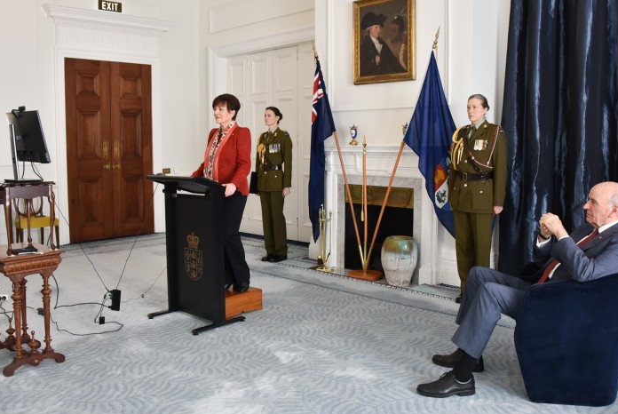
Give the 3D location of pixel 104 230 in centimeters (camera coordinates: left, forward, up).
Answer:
(248, 743, -29)

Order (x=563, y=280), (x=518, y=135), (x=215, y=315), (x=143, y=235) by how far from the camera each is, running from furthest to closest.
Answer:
(x=143, y=235) > (x=518, y=135) > (x=215, y=315) > (x=563, y=280)

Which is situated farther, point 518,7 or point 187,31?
point 187,31

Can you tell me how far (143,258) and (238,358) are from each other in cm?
315

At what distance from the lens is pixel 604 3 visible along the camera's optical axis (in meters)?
4.29

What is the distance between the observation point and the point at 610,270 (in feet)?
8.63

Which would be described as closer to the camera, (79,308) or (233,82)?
(79,308)

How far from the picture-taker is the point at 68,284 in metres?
5.18

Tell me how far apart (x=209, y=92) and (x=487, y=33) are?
4082 millimetres

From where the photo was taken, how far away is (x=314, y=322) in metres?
4.13

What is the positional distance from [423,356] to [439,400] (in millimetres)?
591

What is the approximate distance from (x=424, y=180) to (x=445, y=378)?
243 cm

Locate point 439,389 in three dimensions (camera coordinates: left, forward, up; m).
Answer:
(-0.61, 2.92, -0.86)

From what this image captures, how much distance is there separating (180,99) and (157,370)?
5335mm

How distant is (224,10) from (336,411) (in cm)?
612

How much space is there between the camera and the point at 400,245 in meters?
5.14

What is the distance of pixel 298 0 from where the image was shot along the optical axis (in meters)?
6.71

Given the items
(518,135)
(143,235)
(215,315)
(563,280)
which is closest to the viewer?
(563,280)

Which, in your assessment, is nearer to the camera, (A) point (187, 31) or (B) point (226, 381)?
(B) point (226, 381)

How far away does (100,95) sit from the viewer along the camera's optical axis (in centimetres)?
724

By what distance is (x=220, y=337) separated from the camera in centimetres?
382

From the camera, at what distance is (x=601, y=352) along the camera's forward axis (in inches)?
107

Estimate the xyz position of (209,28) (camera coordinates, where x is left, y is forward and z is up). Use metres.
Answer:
(1.29, 7.94, 2.31)
